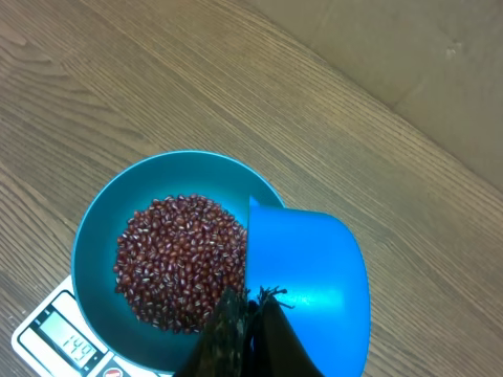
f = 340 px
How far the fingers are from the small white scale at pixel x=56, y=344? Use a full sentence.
The gap from the gripper tips to the small white scale at pixel x=56, y=344 is around 28.4 cm.
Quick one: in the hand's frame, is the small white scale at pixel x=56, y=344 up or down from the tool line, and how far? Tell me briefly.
Go 17.5 cm down.
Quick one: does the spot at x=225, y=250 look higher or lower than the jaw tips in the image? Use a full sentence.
In the image, the spot at x=225, y=250 appears higher than the jaw tips.
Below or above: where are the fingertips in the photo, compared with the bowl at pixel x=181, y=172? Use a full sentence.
The fingertips appear below the bowl at pixel x=181, y=172 in the photo.
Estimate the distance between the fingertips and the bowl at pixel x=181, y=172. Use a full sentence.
The straight-line distance between the gripper tips and the bowl at pixel x=181, y=172 is 22.3 cm.
